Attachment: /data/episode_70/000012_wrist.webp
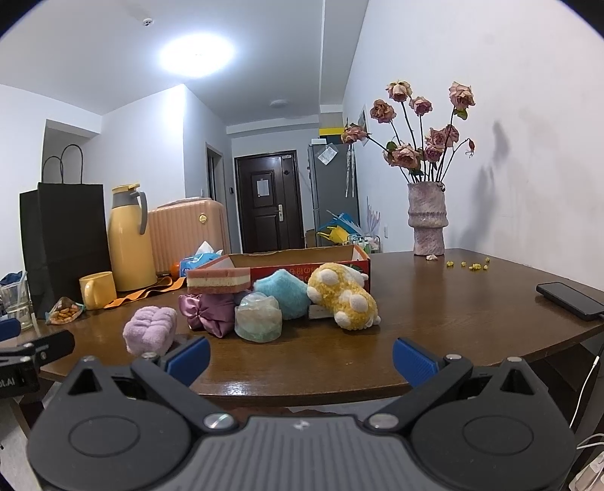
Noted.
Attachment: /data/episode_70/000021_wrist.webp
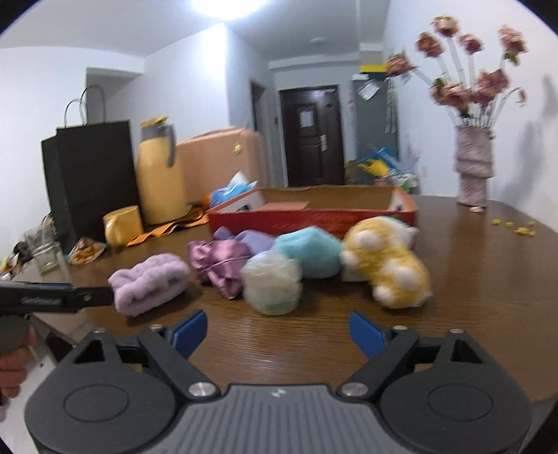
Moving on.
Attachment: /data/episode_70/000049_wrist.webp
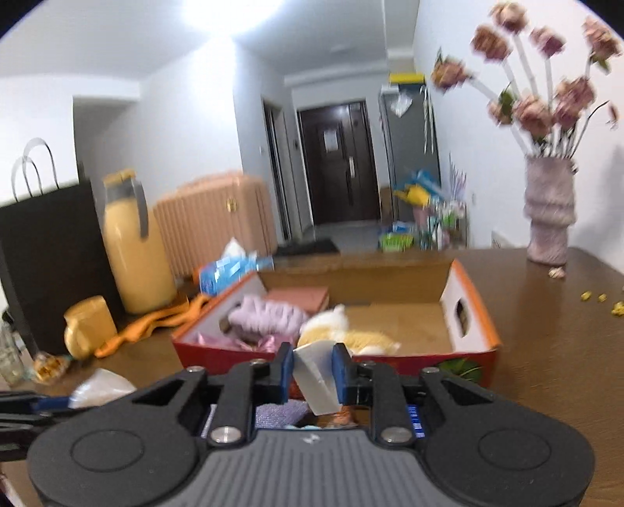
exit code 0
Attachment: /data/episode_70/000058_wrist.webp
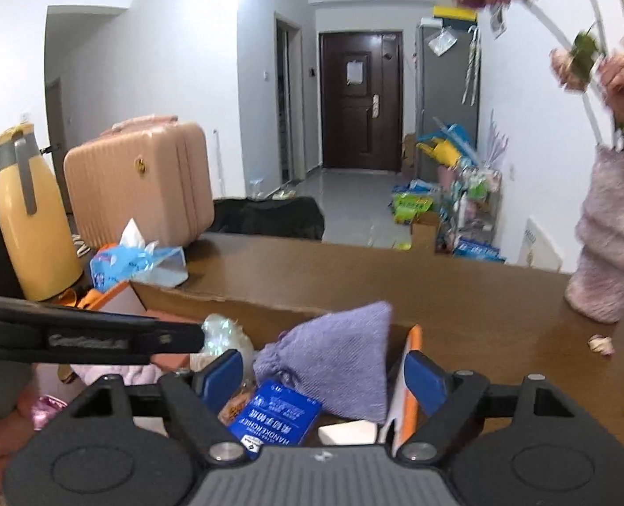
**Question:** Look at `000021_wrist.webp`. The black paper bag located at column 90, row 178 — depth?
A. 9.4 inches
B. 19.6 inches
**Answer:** B.

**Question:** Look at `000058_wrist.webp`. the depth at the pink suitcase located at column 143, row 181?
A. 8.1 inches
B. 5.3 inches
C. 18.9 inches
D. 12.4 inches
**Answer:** C.

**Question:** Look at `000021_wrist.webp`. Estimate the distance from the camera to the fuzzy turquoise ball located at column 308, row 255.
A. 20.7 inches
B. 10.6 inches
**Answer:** B.

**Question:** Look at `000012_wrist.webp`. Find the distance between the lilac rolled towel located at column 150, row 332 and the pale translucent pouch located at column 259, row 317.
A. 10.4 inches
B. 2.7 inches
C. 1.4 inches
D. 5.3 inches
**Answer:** D.

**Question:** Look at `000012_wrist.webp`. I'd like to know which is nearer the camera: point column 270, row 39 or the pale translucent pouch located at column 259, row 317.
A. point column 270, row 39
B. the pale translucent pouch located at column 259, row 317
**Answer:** B.

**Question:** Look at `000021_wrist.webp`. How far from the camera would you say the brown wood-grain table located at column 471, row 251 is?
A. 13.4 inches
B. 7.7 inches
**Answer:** A.

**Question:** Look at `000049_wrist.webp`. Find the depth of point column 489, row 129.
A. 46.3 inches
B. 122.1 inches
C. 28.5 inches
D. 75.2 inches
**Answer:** A.

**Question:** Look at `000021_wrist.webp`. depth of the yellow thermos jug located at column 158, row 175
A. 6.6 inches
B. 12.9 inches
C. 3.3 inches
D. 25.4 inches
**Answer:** D.

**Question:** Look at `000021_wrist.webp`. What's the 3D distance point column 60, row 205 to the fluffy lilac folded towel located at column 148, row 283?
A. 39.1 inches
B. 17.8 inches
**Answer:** B.

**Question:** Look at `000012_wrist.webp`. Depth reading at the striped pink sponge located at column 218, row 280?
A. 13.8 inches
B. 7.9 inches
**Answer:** A.

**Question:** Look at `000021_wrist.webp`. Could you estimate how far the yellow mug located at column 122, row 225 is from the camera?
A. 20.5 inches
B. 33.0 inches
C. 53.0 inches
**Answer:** A.

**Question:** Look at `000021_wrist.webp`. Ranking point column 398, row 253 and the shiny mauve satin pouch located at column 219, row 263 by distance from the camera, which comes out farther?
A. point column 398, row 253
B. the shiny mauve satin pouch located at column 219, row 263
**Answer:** B.

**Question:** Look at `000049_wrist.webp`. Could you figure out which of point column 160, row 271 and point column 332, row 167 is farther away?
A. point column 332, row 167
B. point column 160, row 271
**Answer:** A.

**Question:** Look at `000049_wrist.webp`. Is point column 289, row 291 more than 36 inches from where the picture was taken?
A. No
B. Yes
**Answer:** A.

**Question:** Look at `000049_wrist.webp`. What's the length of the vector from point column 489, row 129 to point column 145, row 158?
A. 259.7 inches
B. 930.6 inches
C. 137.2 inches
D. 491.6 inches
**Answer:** C.

